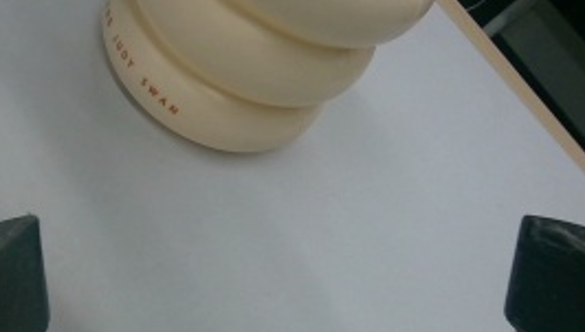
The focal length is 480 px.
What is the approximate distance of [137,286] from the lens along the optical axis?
0.152 metres

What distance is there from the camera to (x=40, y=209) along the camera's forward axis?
0.146 m

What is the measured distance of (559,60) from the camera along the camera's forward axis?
1.597 metres

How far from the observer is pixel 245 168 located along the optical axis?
20.5 cm

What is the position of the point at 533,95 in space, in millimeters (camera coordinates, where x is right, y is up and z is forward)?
(220, 64, 479)

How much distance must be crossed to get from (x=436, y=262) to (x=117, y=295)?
160 millimetres

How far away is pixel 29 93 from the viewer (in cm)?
16.6

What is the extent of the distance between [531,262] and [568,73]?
5.723 ft

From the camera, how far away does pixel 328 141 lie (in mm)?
245

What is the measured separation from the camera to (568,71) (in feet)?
5.260

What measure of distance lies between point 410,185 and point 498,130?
0.399 ft

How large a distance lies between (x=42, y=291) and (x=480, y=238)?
0.244 metres

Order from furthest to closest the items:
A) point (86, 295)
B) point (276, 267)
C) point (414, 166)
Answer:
1. point (414, 166)
2. point (276, 267)
3. point (86, 295)

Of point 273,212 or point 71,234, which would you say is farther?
point 273,212

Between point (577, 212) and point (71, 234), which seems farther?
point (577, 212)

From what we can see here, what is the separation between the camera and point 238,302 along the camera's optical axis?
0.559ft

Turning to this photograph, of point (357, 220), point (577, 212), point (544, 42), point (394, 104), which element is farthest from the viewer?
point (544, 42)

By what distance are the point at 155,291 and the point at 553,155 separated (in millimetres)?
327

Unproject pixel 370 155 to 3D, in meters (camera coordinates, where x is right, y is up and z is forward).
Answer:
(0.040, 0.005, 0.258)

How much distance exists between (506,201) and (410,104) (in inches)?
3.31

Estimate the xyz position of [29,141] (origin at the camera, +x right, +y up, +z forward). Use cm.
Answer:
(-9.1, 0.9, 15.6)

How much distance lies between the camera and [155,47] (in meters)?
0.164

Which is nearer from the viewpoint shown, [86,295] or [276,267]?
[86,295]
